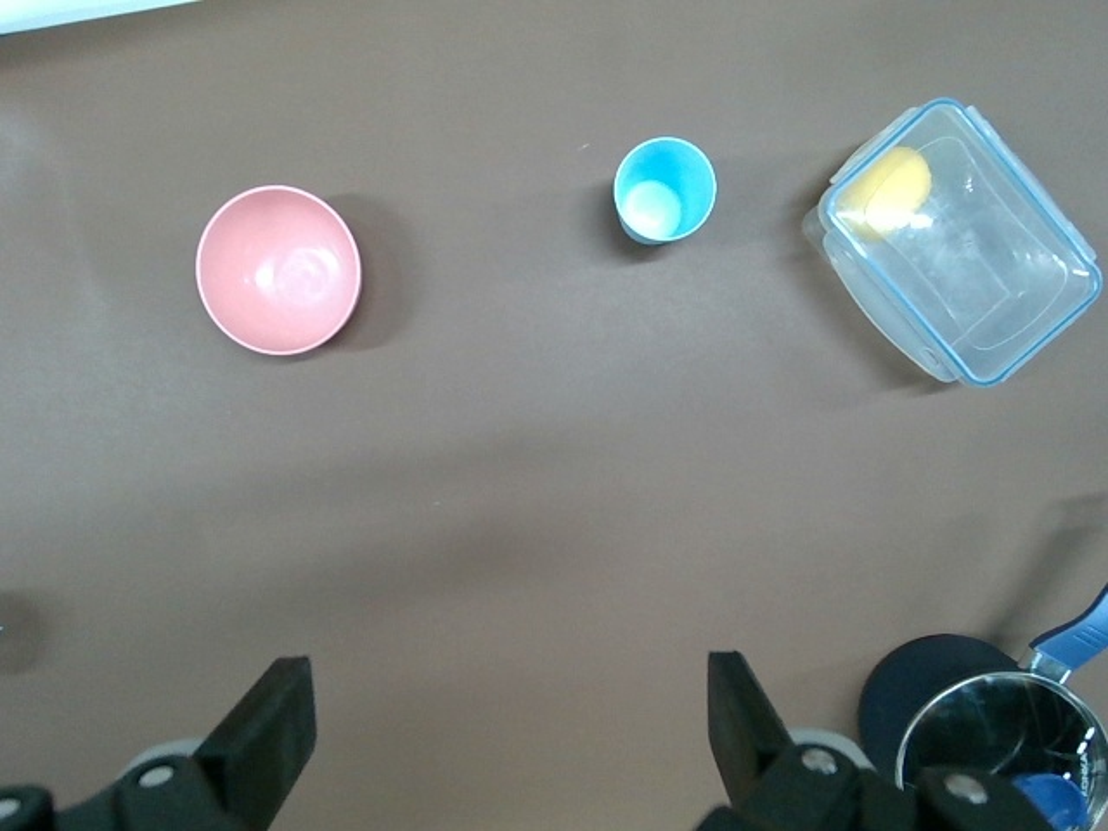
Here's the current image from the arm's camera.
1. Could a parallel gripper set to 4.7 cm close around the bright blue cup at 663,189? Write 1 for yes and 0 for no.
0
